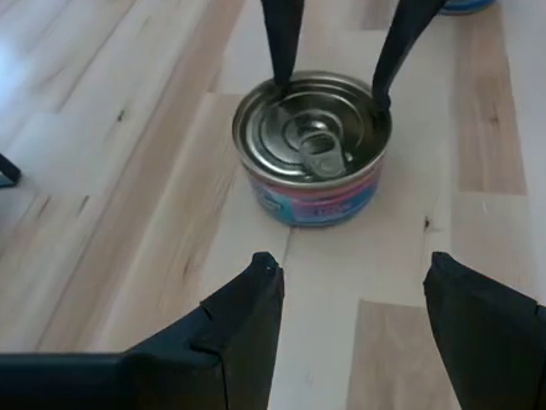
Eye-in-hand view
Any idea how wide the tin is? No need to be exact. Answer: About 8 cm
camera to the tin distance pls
No need to be exact. Answer: About 22 cm
